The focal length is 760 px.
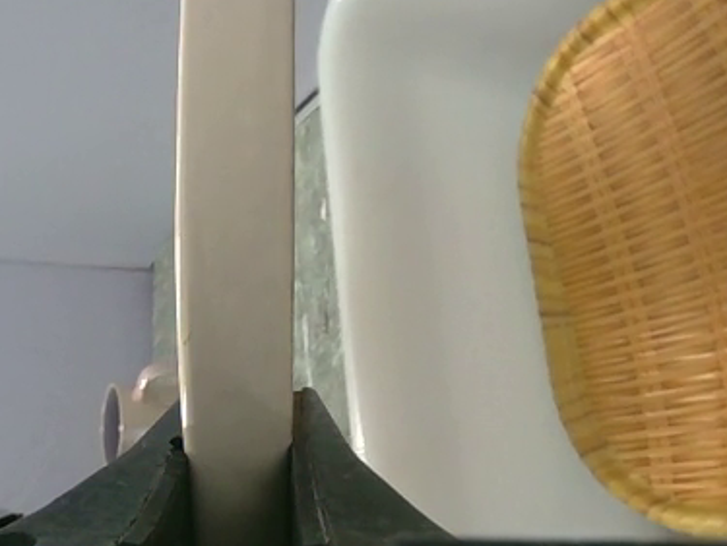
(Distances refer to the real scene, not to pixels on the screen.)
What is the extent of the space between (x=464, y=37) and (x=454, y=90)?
23mm

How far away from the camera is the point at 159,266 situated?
3.370ft

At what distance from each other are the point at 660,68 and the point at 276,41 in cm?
22.4

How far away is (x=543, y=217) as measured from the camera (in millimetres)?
333

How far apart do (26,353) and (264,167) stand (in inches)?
38.69

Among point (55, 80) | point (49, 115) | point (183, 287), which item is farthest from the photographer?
point (49, 115)

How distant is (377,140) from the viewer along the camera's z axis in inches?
13.18

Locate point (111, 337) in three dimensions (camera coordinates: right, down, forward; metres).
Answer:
(-0.355, 0.091, 1.038)

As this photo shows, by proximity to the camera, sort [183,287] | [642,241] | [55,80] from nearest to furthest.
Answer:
[183,287]
[642,241]
[55,80]

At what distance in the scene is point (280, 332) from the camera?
0.106m

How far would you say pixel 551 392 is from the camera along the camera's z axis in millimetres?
324

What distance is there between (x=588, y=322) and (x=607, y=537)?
0.087m

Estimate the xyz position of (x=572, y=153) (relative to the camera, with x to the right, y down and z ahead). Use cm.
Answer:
(8.4, -4.8, 32.2)

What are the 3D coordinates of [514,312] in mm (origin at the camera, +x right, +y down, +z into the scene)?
(63, 17, 329)

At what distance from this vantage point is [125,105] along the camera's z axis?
651 mm

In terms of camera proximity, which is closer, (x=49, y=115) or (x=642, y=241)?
(x=642, y=241)

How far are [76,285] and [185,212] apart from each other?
1.007 metres

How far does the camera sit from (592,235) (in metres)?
0.317

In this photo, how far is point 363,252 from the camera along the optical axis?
0.316 m

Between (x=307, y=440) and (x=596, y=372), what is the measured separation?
0.750 ft

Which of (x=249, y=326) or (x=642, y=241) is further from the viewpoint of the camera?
(x=642, y=241)

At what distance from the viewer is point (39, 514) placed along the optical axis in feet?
0.263

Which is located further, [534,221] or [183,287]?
[534,221]
